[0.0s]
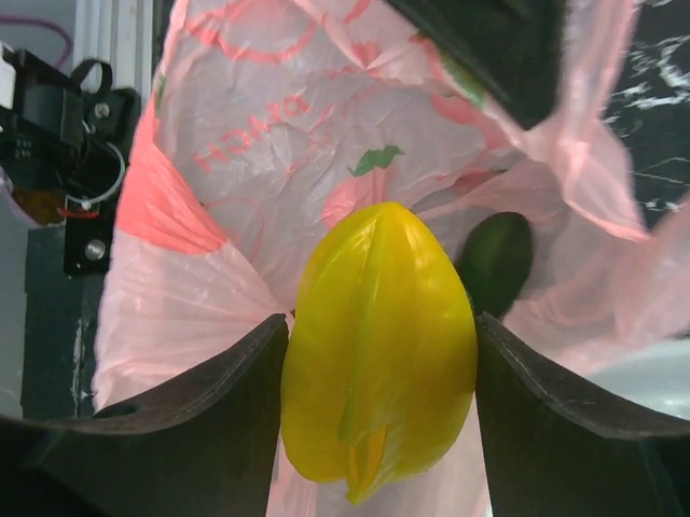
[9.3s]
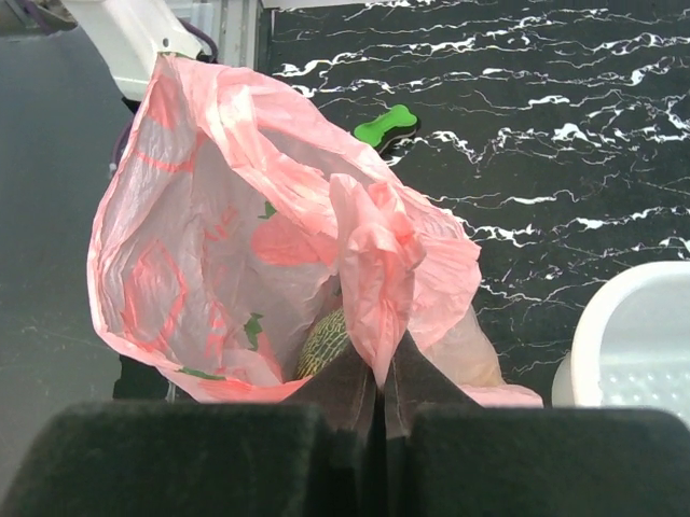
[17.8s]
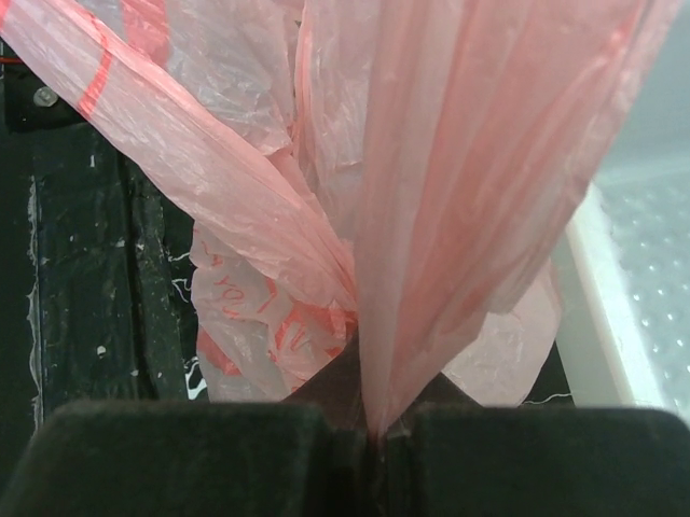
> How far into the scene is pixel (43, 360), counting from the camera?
33.4 cm
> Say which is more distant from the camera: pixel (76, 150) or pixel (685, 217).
pixel (76, 150)
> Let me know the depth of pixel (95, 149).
38.7 cm
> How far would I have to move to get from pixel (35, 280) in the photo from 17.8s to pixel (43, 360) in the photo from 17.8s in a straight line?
5.9 cm
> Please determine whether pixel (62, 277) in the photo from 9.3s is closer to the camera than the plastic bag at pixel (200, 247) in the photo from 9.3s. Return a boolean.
false
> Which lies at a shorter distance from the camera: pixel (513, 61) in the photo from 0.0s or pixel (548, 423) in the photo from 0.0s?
pixel (548, 423) in the photo from 0.0s
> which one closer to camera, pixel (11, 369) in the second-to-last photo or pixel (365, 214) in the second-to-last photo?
pixel (365, 214) in the second-to-last photo
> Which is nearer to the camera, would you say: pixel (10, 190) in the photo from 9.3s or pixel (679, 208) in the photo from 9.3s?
pixel (679, 208) in the photo from 9.3s
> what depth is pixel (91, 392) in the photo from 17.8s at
32.7 cm
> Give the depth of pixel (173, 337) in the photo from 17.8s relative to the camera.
33.3 cm
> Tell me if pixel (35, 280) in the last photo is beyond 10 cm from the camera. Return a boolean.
true
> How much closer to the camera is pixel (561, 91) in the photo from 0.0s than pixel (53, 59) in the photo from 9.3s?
50.6 cm
